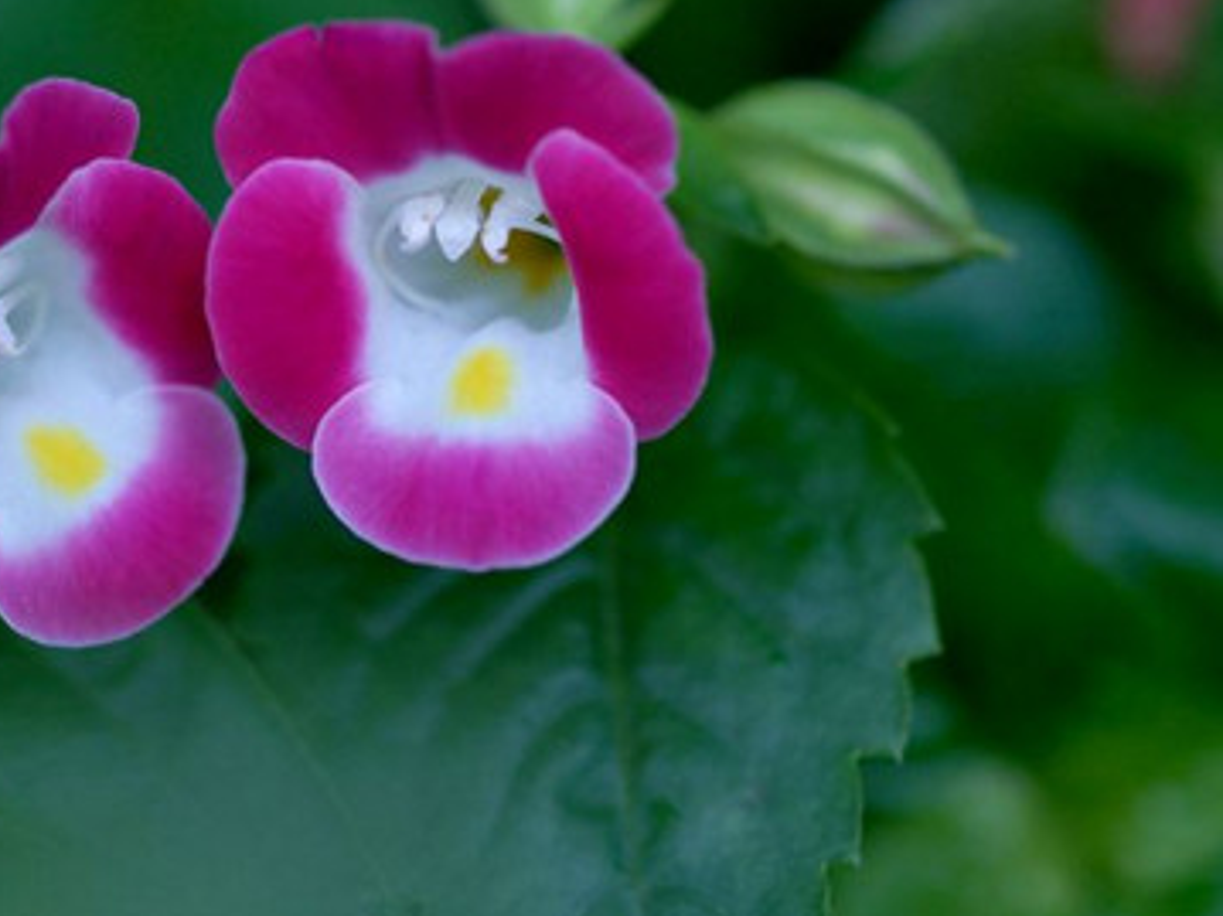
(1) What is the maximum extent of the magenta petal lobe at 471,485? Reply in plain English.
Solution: The maximum extent of the magenta petal lobe at 471,485 is roughly 0.016 metres.
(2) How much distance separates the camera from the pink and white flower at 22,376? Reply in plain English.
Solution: The pink and white flower at 22,376 is at a depth of 0.223 metres.
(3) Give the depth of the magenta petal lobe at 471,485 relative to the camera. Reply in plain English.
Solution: In this image, the depth of the magenta petal lobe at 471,485 is roughly 0.210 metres.
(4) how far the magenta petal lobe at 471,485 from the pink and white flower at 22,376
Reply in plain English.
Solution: A straight line from the magenta petal lobe at 471,485 to the pink and white flower at 22,376 would be 0.028 metres long.
